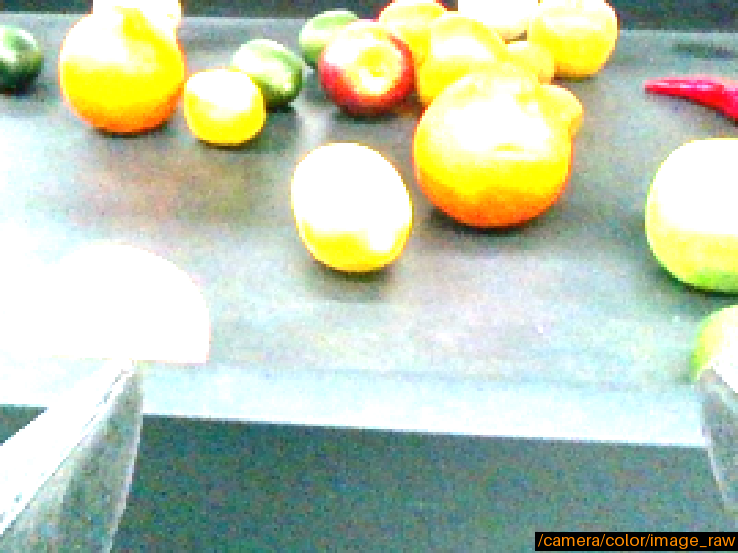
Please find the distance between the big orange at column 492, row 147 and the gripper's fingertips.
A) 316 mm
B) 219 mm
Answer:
A)
